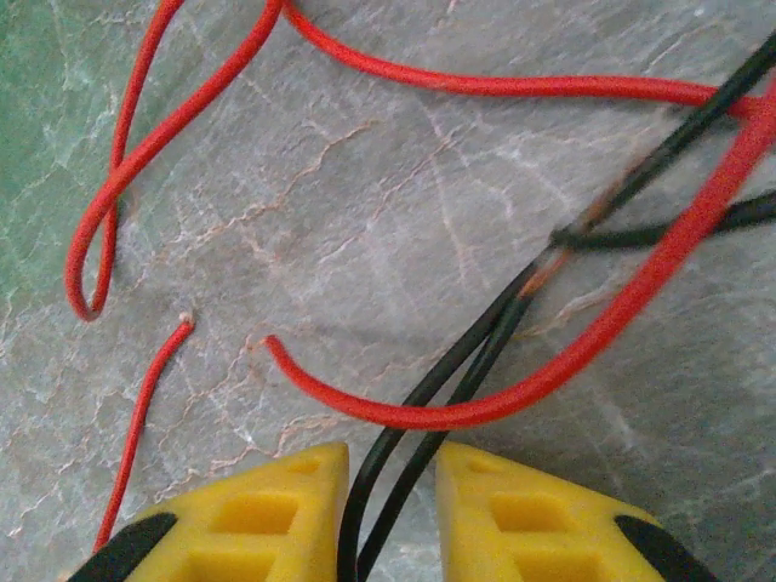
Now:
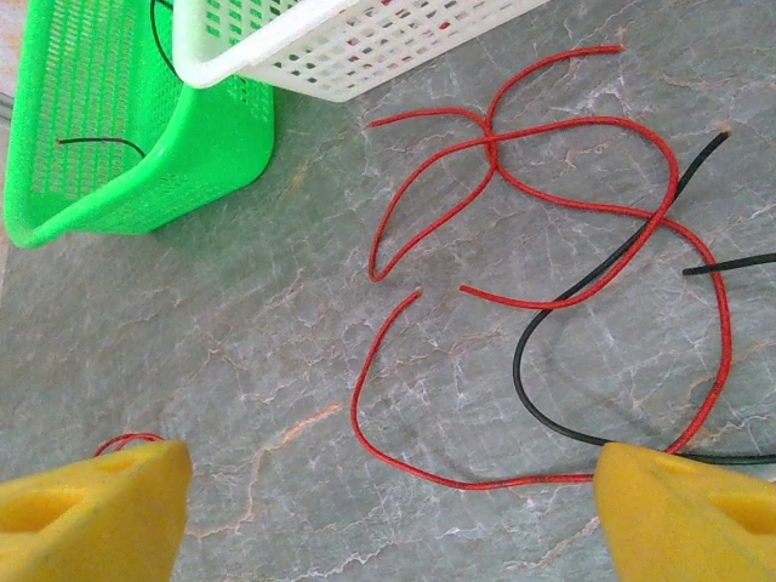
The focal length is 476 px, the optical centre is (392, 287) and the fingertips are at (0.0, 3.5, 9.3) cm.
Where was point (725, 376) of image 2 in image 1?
out of view
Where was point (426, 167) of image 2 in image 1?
[161, 42]
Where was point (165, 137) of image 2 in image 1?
out of view
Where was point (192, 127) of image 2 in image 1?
out of view
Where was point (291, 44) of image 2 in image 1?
out of view
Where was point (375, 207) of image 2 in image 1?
[97, 156]
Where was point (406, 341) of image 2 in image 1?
[197, 430]
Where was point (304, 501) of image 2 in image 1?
out of view
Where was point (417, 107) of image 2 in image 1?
out of view
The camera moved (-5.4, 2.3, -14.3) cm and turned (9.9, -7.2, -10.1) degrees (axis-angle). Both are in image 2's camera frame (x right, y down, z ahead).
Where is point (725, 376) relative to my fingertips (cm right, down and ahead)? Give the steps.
Same point in image 1: out of view, so can't triangulate
Depth by eye ≈ 18.2 cm
Right of the camera ≈ 12.9 cm
Down from the camera ≈ 3.5 cm
From the fingertips = (right, down, depth) − fingertips = (12.9, 3.5, 18.2) − (0.0, 3.5, 9.3) = (12.9, 0.0, 8.9) cm
Between the fingers? no
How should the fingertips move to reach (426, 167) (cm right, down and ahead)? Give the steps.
Same point in image 1: (161, 42)
Lens distortion: small
Without the rotation = (161, 42) rotated by (-9.9, 7.2, 10.1) degrees = (278, 119)
Disparity in x = 278 − 426 = -148 px
Pixels from centre = 278 − 392 = -114 px
Depth = (focal length × move right − pixels from centre × move ahead) / disparity = (476 × (-5.4) − (-114) × (-14.3)) / (-148) = (-2570.4 − 1630.2) / (-148) = -4200.6 / (-148) = 28.4 cm
Right of the camera = (x − centre x) × depth / focal length = (426 − 392) × 28.4 / 476 = 2.0 cm
Down from the camera = (y − centre y) × depth / focal length = (167 − 287) × 28.4 / 476 = -7.2 cm
From the fingertips = (right, down, depth) − fingertips = (2.0, -7.2, 28.4) − (0.0, 3.5, 9.3) = (2.0, -10.7, 19.1) cm
Between the fingers? no
